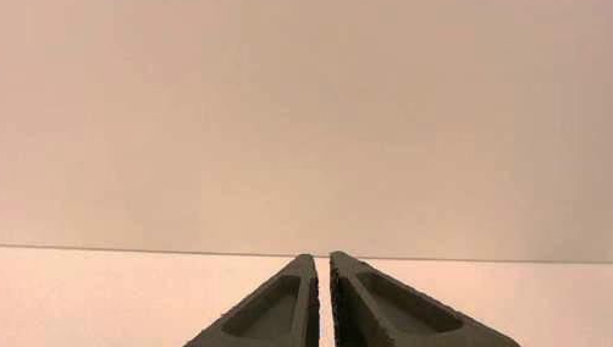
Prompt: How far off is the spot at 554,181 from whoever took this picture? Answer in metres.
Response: approximately 0.705 metres

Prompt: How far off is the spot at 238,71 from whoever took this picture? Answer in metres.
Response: approximately 0.570 metres

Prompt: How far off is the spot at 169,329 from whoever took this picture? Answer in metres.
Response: approximately 0.583 metres

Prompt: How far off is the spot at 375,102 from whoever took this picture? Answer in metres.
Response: approximately 0.610 metres

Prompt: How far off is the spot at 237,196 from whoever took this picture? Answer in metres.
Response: approximately 0.652 metres

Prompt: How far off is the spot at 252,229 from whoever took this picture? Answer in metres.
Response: approximately 0.681 metres

